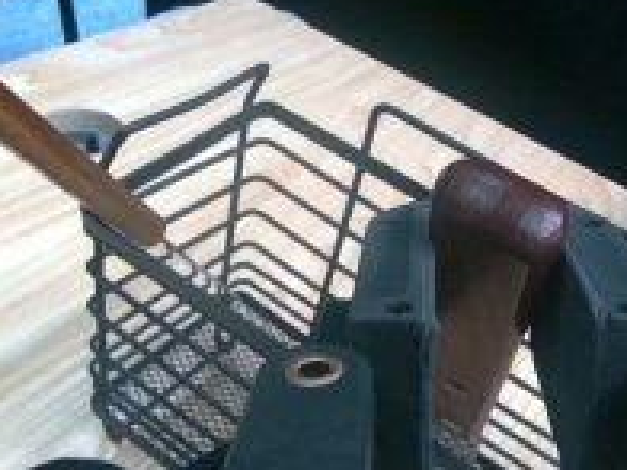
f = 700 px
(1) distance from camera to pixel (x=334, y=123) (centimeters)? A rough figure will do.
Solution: I'd say 50 cm.
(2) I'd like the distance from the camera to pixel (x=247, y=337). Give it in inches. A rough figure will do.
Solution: About 7 in from the camera.
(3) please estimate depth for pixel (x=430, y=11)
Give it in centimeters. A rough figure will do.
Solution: Looks like 143 cm.
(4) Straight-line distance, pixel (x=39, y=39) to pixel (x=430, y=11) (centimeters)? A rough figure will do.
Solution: roughly 89 cm
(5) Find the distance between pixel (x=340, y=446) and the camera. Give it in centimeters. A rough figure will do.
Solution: Its depth is about 6 cm.
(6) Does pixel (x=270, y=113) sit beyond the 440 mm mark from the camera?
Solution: No.
